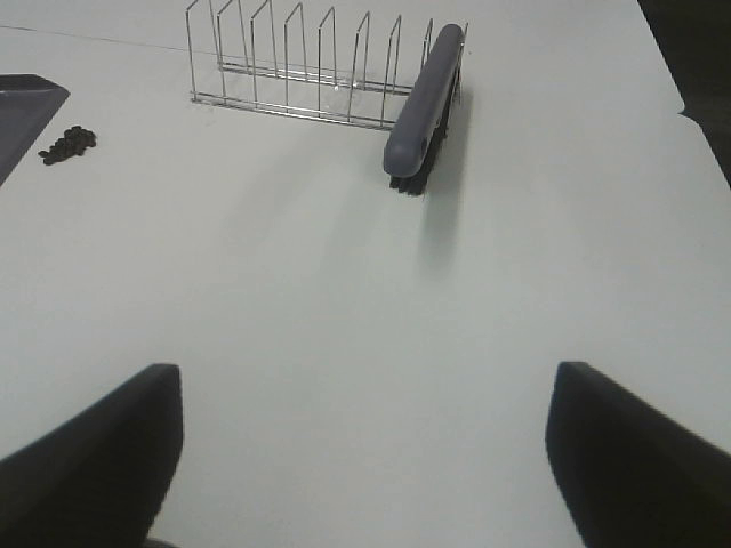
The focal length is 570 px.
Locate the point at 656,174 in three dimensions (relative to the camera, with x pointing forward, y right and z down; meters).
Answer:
(0.615, 0.310, -0.086)

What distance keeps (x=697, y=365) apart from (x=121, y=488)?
0.461 metres

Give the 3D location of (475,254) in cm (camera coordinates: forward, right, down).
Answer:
(51.6, 10.0, 0.0)

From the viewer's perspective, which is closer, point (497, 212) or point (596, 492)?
point (596, 492)

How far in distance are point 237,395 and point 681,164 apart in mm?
528

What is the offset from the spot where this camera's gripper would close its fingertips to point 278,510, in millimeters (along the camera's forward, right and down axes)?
(232, -54, 126)

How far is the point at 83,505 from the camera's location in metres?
0.080

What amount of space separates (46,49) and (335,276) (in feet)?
1.707

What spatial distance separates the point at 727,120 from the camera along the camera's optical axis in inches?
78.75

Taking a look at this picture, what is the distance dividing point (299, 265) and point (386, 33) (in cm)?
46.2

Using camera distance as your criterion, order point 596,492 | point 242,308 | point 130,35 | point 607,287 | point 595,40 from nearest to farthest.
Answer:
1. point 596,492
2. point 242,308
3. point 607,287
4. point 130,35
5. point 595,40

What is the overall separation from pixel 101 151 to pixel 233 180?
0.143m

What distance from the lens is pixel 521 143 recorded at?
643 millimetres

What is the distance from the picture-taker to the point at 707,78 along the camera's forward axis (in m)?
2.216

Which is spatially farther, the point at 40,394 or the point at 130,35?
the point at 130,35

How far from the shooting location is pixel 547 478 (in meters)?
0.375

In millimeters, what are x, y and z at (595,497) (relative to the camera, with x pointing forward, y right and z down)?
(101, 40, 43)

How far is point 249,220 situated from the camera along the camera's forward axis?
52.8 cm

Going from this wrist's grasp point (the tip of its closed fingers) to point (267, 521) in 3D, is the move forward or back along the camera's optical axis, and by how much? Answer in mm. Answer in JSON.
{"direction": "forward", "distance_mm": 228}

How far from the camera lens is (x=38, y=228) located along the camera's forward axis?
0.504 metres

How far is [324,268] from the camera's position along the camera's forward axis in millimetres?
492

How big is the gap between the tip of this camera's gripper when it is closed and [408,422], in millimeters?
291

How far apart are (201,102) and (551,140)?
0.402m

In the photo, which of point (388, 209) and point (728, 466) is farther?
point (388, 209)

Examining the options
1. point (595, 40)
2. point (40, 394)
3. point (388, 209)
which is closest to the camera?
point (40, 394)

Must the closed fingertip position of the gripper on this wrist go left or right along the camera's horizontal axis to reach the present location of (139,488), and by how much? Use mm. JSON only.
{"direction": "left", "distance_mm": 39}

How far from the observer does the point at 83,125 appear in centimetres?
61.6
